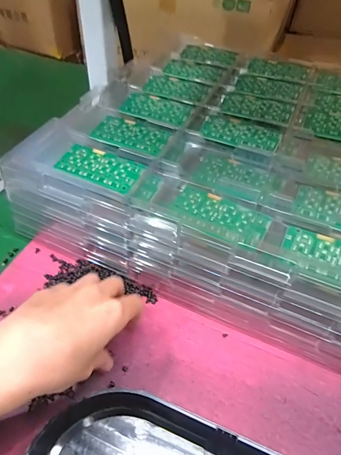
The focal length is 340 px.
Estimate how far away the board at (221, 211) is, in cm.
33.9
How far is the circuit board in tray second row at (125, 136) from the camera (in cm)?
41.2
